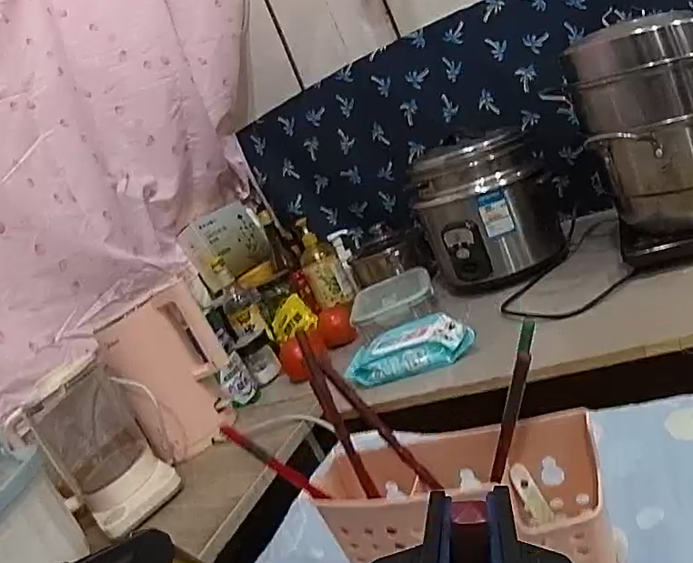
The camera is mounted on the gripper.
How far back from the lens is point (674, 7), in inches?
34.9 inches.
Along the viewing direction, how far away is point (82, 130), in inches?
41.0 inches.
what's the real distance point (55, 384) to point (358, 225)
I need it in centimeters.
88.7 centimeters.
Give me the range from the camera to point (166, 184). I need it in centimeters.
121.5 centimeters.
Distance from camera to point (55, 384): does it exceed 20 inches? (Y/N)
Y.
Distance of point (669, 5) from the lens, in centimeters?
88.8 centimeters.
